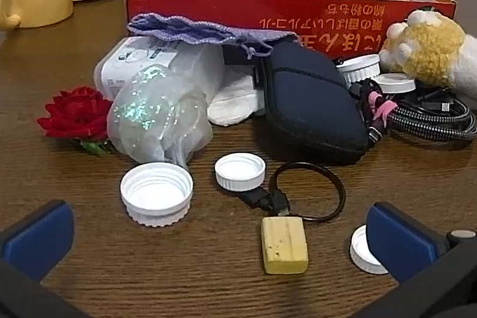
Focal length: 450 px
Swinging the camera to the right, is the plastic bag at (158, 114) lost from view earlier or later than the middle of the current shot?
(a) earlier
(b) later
a
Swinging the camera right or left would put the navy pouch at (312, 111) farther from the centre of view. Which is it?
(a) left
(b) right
a
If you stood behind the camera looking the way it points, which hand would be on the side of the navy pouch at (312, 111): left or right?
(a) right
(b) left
a
